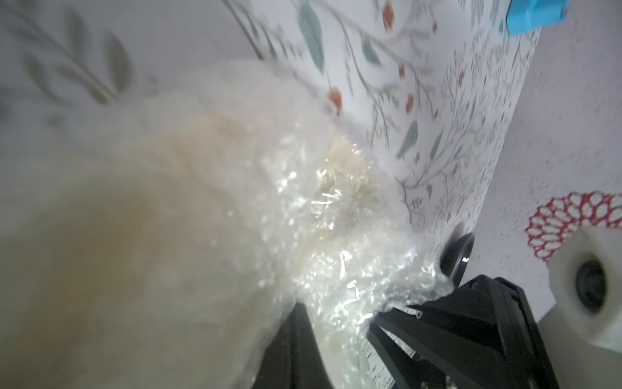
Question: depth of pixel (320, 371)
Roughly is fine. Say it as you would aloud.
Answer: Sixty millimetres.

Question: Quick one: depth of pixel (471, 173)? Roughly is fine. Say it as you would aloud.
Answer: Three hundred two millimetres.

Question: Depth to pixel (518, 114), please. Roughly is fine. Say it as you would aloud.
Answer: Four hundred fifty millimetres.

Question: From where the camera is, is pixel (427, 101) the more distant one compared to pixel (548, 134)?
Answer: No.

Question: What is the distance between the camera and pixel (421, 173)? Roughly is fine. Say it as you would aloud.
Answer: Two hundred millimetres.

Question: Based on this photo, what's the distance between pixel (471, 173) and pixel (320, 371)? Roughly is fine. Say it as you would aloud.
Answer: Three hundred forty-five millimetres.

